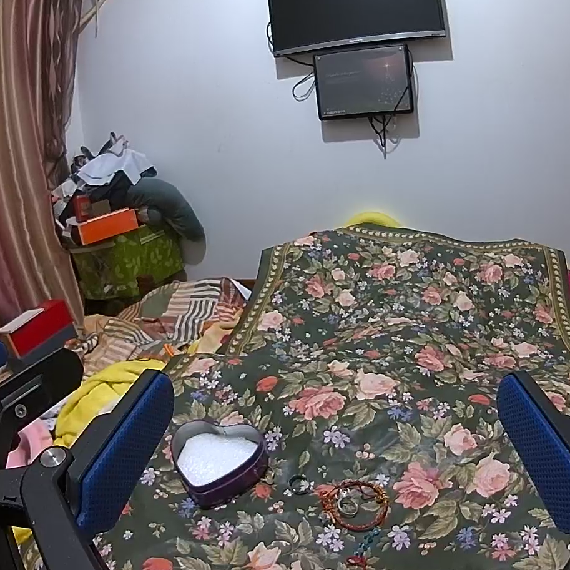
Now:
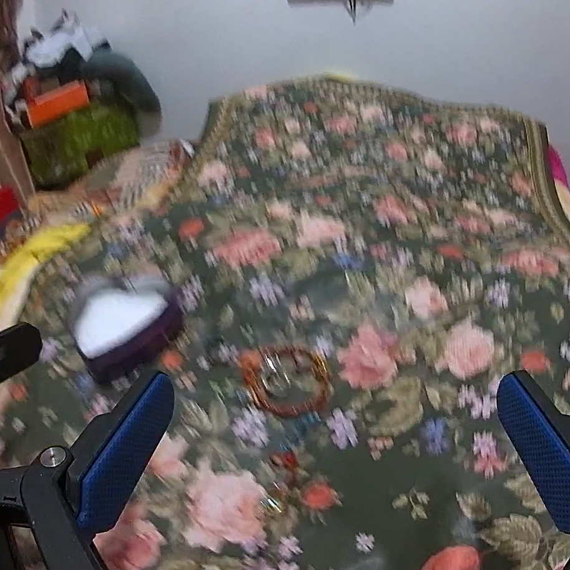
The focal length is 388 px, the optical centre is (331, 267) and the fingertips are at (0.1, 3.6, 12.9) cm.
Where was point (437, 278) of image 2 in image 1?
[469, 423]
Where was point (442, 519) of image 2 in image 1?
out of view
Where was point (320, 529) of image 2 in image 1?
out of view
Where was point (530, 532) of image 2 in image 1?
out of view
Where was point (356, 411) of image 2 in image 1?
[408, 525]
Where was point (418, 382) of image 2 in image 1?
[454, 503]
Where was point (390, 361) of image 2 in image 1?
[433, 488]
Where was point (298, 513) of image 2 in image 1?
out of view
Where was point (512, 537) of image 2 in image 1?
out of view
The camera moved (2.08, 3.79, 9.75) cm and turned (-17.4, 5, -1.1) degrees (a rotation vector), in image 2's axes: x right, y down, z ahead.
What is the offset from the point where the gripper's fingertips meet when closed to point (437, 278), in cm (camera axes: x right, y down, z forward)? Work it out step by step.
In image 1: (469, 423)
Lens distortion: too large to triangulate
Depth by eye ≈ 30.8 cm
Right of the camera ≈ 8.7 cm
Down from the camera ≈ 0.9 cm
From the fingertips = (right, down, depth) − fingertips = (8.7, 0.9, 30.8) − (0.1, 3.6, 12.9) = (8.6, -2.7, 17.9) cm
Between the fingers? no
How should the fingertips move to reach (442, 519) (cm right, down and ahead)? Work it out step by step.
In image 1: out of view, so can't triangulate
Depth by eye ≈ 14.4 cm
Right of the camera ≈ 5.1 cm
Down from the camera ≈ 11.5 cm
From the fingertips = (right, down, depth) − fingertips = (5.1, 11.5, 14.4) − (0.1, 3.6, 12.9) = (5.0, 7.9, 1.5) cm
Between the fingers? no
